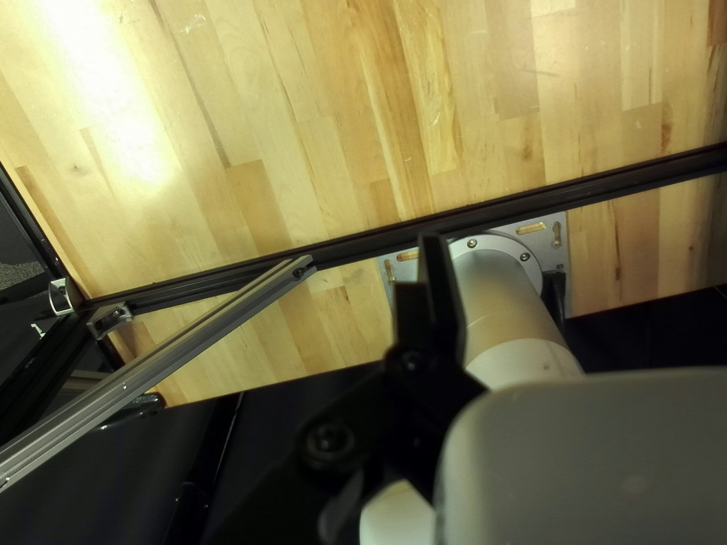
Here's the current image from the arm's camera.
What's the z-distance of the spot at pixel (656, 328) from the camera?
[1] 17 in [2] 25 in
2
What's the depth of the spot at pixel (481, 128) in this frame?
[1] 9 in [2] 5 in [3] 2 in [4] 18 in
4
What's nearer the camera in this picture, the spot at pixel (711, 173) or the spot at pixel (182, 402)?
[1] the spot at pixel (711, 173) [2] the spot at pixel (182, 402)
1
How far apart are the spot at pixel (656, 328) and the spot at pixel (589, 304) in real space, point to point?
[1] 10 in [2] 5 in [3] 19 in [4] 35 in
2
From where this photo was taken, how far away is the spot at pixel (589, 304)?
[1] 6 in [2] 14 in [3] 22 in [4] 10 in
3
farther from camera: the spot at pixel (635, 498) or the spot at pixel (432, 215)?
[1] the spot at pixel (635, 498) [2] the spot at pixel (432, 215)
2
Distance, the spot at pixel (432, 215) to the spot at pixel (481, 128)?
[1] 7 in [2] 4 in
2
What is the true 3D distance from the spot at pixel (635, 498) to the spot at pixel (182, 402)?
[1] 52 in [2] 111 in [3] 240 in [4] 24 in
4
